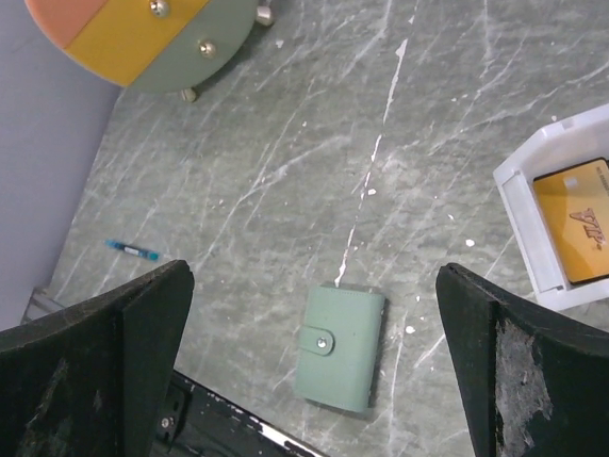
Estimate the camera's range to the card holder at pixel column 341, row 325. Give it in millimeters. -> 391 millimeters
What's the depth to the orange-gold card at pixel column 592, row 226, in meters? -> 0.314 meters
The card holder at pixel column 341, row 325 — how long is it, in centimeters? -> 10.7 centimeters
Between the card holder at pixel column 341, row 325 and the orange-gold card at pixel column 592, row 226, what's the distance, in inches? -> 8.8 inches
